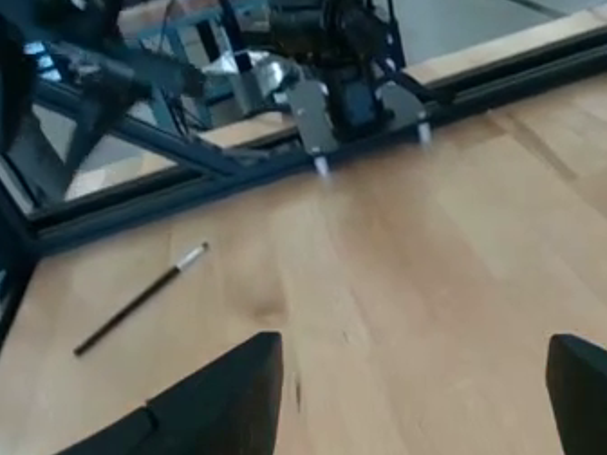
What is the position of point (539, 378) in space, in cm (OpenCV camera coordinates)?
(12.9, 8.2, 30.6)

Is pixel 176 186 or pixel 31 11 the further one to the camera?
pixel 176 186

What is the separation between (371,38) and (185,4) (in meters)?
1.276

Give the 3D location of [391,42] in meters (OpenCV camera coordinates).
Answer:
(0.085, -0.176, 0.565)

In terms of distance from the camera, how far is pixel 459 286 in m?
0.387

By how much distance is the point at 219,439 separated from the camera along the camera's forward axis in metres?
0.074

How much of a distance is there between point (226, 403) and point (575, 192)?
42.0cm

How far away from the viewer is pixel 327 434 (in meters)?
0.322

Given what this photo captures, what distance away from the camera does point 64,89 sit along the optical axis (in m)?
0.534

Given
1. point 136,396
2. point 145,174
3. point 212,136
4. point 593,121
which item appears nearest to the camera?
point 136,396

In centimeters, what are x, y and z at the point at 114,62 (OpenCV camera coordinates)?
(-11.7, -10.3, 38.7)

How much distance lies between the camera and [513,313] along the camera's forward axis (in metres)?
0.352

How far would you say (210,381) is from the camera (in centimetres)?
8.4

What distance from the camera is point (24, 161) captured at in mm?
437

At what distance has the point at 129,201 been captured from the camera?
0.616 meters

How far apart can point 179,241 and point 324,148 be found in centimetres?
16.1

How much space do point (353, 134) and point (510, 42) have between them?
0.904 feet

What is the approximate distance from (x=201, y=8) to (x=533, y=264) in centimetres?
151.3

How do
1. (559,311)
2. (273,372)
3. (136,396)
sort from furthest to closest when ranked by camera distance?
(136,396)
(559,311)
(273,372)

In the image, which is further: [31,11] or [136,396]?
[136,396]

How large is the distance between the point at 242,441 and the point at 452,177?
44.7 centimetres

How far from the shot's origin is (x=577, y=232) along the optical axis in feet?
1.294
